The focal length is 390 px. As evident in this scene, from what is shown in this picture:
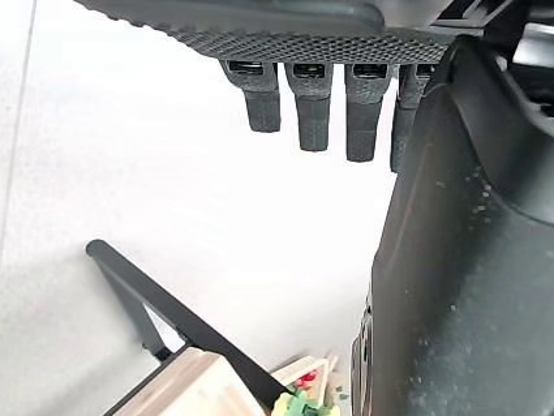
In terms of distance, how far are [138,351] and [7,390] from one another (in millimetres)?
220

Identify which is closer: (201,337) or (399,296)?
(399,296)

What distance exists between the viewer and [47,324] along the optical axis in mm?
728

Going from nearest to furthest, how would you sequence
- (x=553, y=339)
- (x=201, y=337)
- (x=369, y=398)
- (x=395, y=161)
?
(x=553, y=339), (x=369, y=398), (x=395, y=161), (x=201, y=337)

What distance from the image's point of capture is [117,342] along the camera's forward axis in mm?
837

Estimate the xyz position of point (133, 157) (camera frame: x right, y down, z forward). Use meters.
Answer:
(-0.243, -0.090, 0.724)

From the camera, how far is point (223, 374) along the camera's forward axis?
449 mm

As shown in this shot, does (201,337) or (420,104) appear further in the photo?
(201,337)

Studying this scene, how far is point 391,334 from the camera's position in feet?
0.21

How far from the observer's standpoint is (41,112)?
605 mm

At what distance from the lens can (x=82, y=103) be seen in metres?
0.64

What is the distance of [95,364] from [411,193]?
2.923 feet

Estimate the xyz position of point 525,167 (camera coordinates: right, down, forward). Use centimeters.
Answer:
(2.6, -0.4, 3.8)

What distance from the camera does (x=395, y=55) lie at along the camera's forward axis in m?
0.09

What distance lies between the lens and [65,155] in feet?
2.13

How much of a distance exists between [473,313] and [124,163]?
0.73 m

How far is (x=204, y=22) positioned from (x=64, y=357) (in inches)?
33.24

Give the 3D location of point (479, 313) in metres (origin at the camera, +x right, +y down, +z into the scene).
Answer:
(0.026, 0.013, 0.048)

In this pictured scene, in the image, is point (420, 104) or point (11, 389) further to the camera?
point (11, 389)

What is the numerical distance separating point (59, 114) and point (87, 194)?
13.7 centimetres

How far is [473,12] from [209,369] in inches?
17.76

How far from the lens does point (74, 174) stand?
2.198 feet

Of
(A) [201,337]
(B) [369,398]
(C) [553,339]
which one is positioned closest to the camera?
(C) [553,339]
